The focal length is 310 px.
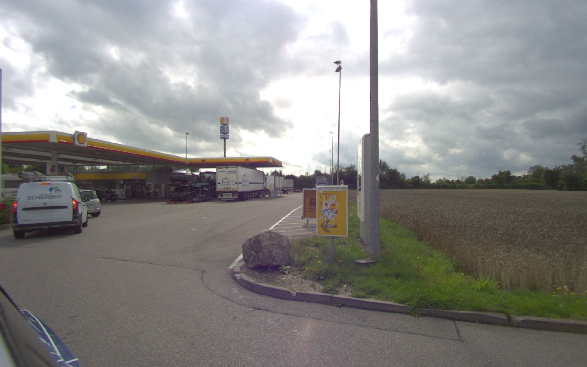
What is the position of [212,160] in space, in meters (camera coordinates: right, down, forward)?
(-10.99, -3.14, 43.92)

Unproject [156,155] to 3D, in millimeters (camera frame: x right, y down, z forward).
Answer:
(-15908, -3135, 36702)

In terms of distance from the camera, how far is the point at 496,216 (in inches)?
400

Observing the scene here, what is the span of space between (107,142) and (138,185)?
27368 millimetres

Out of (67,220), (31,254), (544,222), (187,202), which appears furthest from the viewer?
(187,202)

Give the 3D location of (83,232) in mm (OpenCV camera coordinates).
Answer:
(-7378, 1756, 10930)

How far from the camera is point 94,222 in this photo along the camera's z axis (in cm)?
1505

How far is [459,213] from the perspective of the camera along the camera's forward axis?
11.3m

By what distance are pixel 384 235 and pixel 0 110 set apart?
17.9 meters

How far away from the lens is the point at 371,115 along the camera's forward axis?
5.77 m

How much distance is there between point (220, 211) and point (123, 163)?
26879 mm

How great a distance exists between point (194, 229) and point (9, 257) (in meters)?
5.26

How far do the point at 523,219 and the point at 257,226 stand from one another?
29.4 feet

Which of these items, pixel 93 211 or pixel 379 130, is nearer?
pixel 379 130

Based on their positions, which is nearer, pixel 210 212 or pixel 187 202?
pixel 210 212

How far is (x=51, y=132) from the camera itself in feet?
75.4

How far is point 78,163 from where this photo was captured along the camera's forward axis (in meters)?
39.8

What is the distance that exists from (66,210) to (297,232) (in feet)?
25.4

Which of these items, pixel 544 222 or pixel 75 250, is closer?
pixel 75 250

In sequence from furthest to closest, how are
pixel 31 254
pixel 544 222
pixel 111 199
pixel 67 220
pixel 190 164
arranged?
1. pixel 190 164
2. pixel 111 199
3. pixel 67 220
4. pixel 544 222
5. pixel 31 254

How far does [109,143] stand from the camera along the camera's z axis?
94.4 feet

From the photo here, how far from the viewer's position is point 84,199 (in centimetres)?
1247

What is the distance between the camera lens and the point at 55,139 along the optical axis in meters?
23.1
